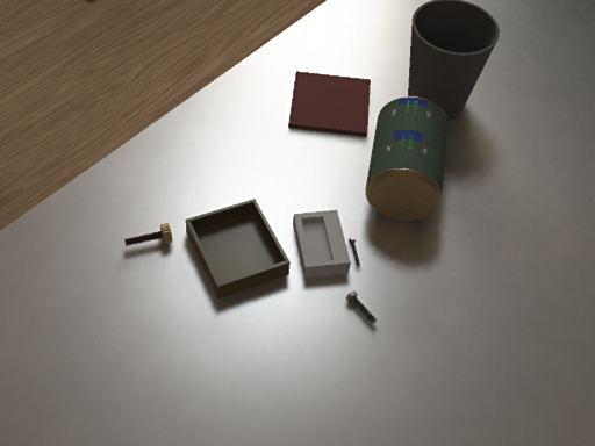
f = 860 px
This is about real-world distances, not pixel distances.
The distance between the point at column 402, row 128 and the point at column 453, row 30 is 0.171m.
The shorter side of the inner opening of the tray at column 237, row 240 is 0.066m.
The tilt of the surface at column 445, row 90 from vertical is 8°.
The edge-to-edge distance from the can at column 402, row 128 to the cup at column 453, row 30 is 0.037m.
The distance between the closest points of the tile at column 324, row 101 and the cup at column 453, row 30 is 0.043m.
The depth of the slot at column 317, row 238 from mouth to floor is 0.006m.
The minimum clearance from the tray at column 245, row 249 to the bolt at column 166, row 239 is 0.016m.
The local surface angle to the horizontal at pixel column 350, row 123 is 0°.
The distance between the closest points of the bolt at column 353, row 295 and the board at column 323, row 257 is 0.026m.
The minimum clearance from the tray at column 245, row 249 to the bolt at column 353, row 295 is 0.059m.
